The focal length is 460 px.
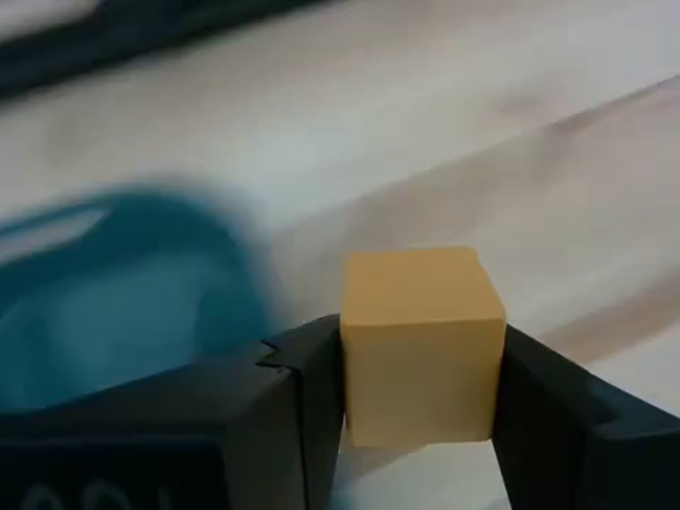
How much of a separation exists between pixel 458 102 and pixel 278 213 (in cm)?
10.9

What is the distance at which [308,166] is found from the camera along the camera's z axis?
0.742ft

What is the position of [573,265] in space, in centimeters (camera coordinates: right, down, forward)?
(12.7, 0.6, 24.1)

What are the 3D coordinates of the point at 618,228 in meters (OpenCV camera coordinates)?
(0.155, -0.015, 0.245)

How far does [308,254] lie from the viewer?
0.225 meters

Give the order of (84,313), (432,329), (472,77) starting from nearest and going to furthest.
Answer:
(432,329), (84,313), (472,77)

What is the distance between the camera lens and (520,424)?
0.076 metres

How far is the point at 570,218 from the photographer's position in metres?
0.242

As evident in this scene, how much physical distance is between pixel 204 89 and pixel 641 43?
0.239 meters

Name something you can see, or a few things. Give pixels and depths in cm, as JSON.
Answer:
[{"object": "orange cube", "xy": [421, 344], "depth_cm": 8.0}]

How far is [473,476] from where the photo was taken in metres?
0.232

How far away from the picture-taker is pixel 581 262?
9.52 inches

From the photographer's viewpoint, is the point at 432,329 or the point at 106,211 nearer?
the point at 432,329

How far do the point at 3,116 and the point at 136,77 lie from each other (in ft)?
0.194

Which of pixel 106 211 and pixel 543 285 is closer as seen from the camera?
pixel 106 211

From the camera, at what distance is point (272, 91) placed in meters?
0.225

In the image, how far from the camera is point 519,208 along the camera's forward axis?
0.782 ft

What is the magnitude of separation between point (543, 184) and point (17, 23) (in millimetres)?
254
